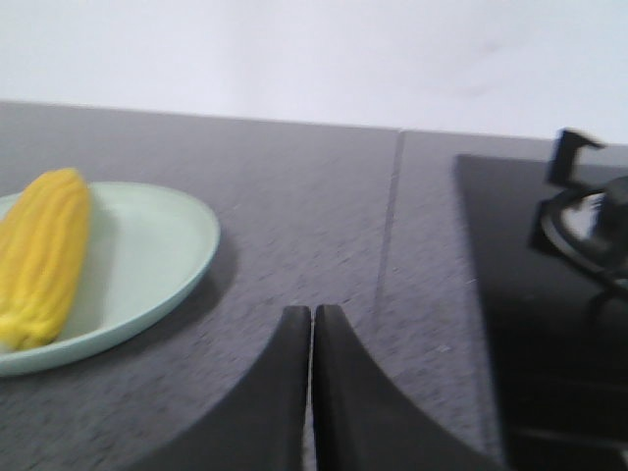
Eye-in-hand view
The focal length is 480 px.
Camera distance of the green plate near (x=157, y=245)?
Seen from the camera, the green plate near (x=157, y=245) lies at a depth of 323 mm.
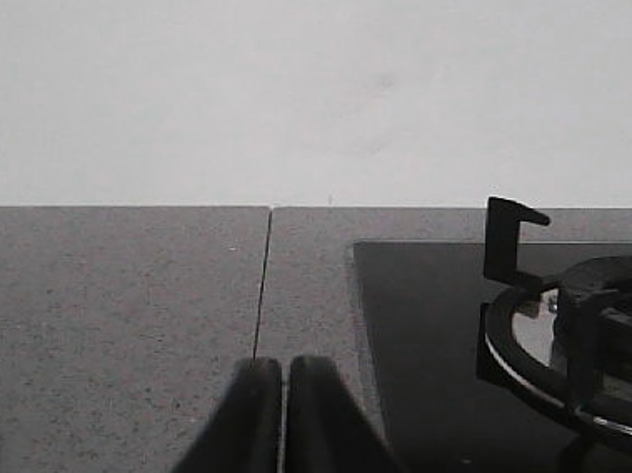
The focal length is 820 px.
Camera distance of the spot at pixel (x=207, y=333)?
Seen from the camera, the spot at pixel (x=207, y=333) lies at a depth of 444 mm.
